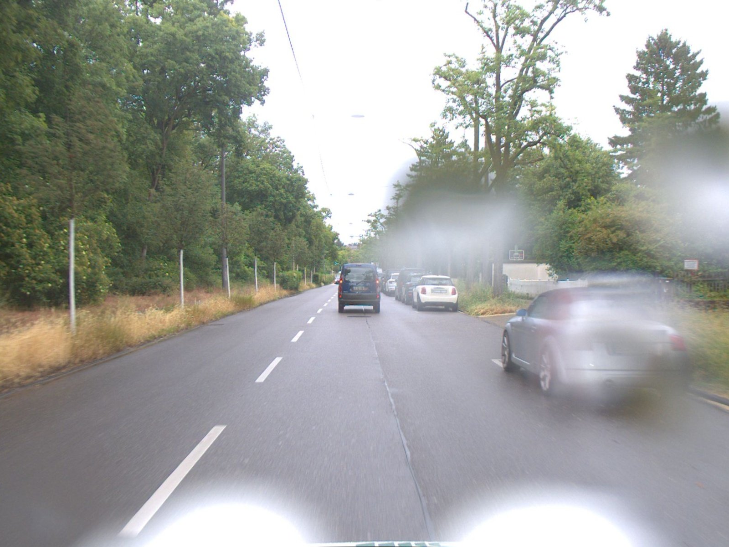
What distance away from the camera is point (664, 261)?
85.3 ft

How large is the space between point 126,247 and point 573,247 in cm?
2172

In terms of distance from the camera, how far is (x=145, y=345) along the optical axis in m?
16.2

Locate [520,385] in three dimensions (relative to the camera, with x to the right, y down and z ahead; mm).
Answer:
(2134, 1466, 10073)

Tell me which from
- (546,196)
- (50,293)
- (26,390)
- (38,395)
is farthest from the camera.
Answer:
(546,196)

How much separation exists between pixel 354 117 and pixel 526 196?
37.1m

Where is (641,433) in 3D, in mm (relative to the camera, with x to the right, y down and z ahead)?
(2670, 1472, 7060)

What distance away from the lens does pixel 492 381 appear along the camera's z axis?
10359 mm

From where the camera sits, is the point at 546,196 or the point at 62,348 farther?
the point at 546,196

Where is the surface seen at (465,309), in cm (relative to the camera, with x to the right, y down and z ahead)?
(412, 140, 2993)

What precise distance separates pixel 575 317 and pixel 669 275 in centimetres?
1834

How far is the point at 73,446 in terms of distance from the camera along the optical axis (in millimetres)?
6646

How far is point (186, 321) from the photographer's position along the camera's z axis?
21.2m

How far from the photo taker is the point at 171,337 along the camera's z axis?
18608mm

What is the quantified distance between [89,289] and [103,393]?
2033 cm

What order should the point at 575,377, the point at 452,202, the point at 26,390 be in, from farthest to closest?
the point at 452,202
the point at 26,390
the point at 575,377

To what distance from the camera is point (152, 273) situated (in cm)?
4436

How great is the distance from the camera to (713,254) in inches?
1032

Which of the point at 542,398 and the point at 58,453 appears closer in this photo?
the point at 58,453

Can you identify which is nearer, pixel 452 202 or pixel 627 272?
pixel 627 272

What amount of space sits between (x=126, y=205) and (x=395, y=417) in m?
34.5

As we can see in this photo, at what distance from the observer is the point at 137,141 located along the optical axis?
138 feet

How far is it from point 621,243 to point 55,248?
20.6m
